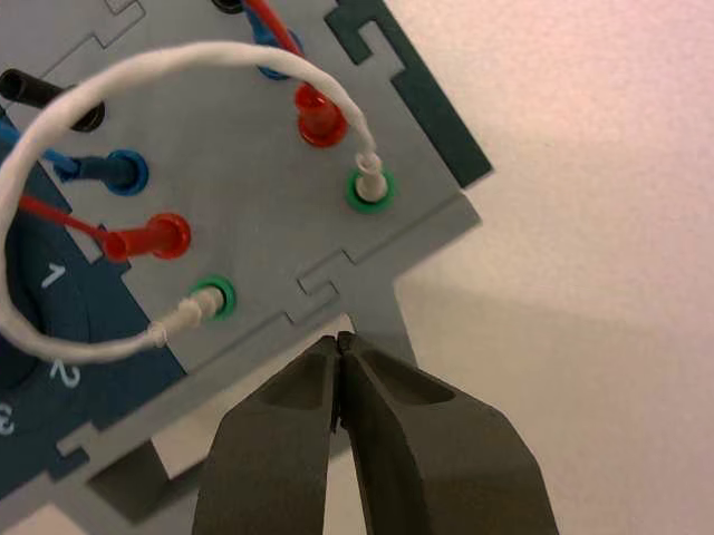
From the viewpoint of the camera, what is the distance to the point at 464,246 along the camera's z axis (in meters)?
0.223

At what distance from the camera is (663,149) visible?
21.7cm

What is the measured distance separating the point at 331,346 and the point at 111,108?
0.097 metres

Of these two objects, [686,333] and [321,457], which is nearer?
[321,457]

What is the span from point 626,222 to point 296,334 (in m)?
0.162

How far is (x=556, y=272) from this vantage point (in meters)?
0.224

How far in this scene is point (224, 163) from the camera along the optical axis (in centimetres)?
13.7

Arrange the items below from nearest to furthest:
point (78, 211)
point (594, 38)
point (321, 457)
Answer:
point (321, 457), point (78, 211), point (594, 38)

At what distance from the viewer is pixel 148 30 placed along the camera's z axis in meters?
0.133

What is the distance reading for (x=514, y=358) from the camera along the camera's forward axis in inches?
8.96

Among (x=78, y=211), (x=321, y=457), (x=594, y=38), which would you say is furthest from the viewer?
(x=594, y=38)

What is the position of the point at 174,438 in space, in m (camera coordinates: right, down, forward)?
(-0.076, 0.072, 0.191)

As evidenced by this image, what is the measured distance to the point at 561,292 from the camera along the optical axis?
0.739 feet

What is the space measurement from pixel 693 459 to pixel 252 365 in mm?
210

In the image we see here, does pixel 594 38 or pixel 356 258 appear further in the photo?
pixel 594 38

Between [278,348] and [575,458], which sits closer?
[278,348]

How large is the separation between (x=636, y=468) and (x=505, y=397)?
0.219 feet

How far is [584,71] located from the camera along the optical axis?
213mm

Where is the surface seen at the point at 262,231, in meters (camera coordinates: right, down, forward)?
(-0.028, -0.011, 0.140)

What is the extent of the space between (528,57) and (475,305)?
0.111 metres

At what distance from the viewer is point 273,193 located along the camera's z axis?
13.8 cm

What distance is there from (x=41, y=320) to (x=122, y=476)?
0.061 meters

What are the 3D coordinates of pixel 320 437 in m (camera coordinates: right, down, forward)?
(-0.006, 0.027, 0.076)
